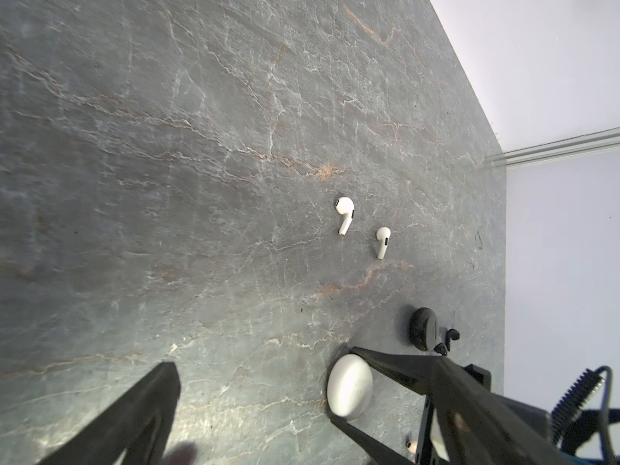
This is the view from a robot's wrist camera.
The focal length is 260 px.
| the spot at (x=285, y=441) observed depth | 19.7 cm. |
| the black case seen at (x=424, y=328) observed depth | 32.3 cm. |
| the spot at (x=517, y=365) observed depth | 66.5 cm. |
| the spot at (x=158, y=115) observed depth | 14.5 cm. |
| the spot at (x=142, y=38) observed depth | 14.0 cm. |
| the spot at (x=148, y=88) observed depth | 14.2 cm. |
